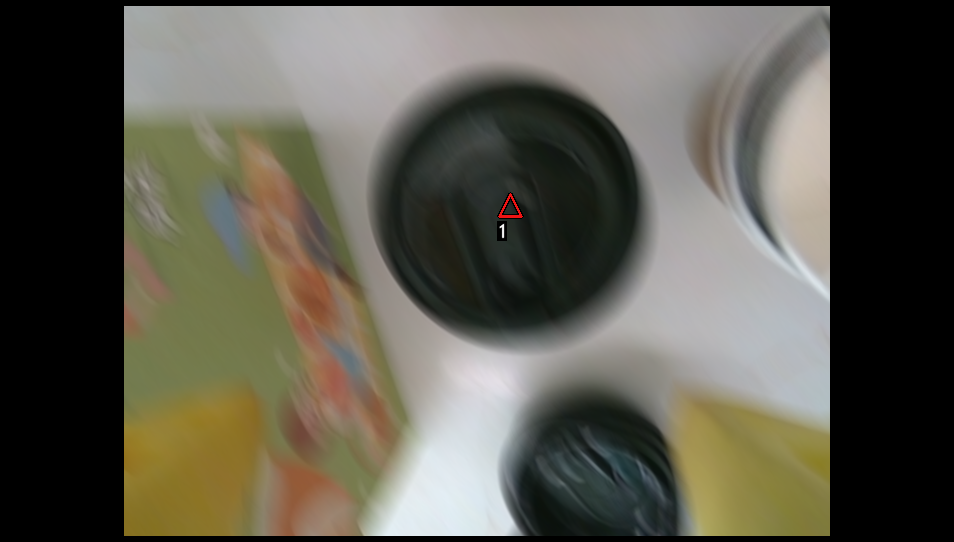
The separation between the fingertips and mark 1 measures 68 mm.
